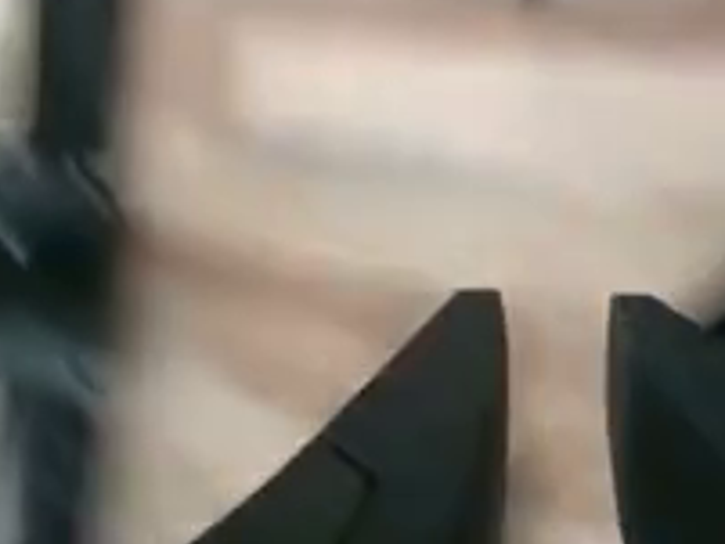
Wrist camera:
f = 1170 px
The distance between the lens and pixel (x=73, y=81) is 0.676 m.
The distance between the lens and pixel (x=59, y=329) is 0.663 m.
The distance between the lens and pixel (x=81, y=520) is 0.703 m.
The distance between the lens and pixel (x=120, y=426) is 0.691 m.
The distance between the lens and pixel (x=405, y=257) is 0.513 m.
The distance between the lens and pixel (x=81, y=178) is 0.665 m.
